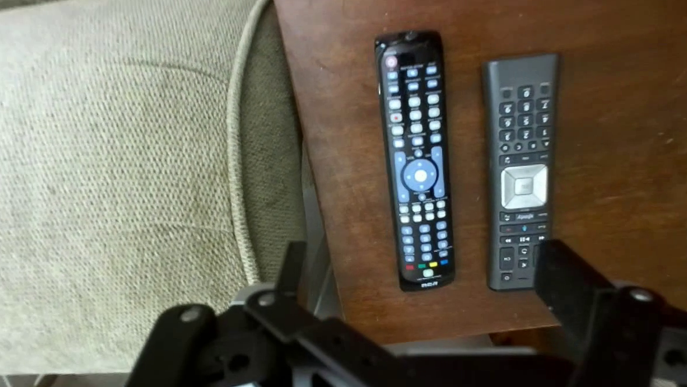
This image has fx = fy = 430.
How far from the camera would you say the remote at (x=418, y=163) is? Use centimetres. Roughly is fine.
33 centimetres.
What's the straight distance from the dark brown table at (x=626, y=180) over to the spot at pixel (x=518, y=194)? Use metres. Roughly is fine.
0.09 metres.
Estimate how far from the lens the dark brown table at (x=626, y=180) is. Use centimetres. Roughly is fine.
34 centimetres.
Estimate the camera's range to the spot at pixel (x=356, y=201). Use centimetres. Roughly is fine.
37 centimetres.
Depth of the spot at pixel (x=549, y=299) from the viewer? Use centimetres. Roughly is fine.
15 centimetres.
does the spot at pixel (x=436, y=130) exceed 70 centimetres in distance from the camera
No.
